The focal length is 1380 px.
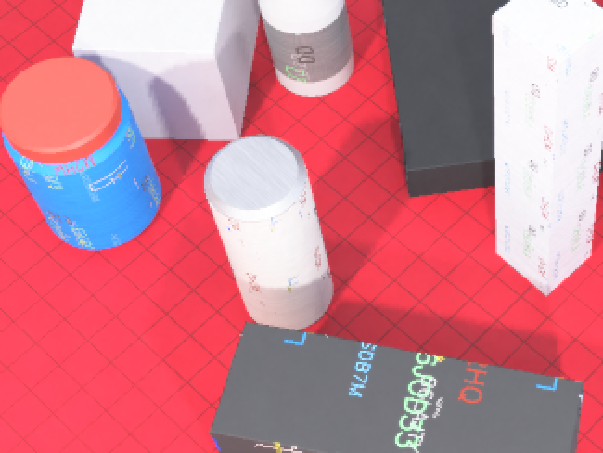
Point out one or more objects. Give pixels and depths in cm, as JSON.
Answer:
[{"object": "bottle", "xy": [305, 17], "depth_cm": 84.1}, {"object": "box", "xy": [548, 127], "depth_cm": 66.6}, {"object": "jar", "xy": [80, 153], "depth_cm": 78.1}]

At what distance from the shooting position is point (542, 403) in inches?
26.65

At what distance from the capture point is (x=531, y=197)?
73.5 centimetres

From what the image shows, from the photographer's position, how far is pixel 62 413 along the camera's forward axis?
813 mm

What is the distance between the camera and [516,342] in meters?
0.80

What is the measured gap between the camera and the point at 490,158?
0.83 m

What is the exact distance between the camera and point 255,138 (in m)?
0.73

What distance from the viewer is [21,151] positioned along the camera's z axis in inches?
30.92
